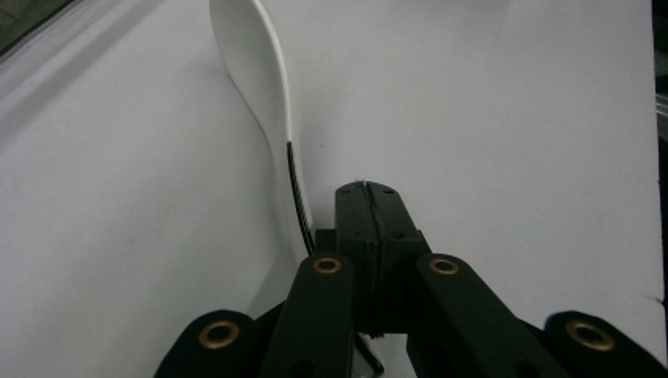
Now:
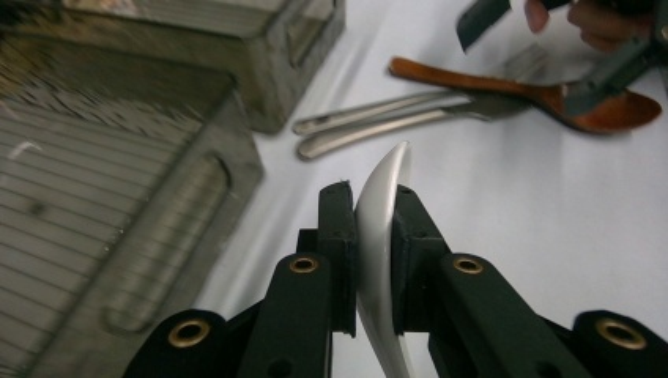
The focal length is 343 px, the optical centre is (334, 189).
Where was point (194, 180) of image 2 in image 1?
out of view
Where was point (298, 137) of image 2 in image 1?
out of view
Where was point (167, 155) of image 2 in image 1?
out of view
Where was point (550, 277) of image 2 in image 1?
[465, 104]
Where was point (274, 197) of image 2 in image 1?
out of view
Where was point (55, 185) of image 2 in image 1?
out of view
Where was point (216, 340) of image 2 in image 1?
on the gripper
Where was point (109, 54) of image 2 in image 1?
out of view
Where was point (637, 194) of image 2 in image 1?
[589, 41]
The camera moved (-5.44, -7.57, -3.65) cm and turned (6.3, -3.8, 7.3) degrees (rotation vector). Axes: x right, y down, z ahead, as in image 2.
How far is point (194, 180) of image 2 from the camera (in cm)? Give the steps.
Match in image 1: out of view, so can't triangulate
Depth ≈ 15.2 cm
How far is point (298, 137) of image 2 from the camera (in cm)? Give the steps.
Match in image 1: out of view, so can't triangulate
Depth ≈ 24.2 cm
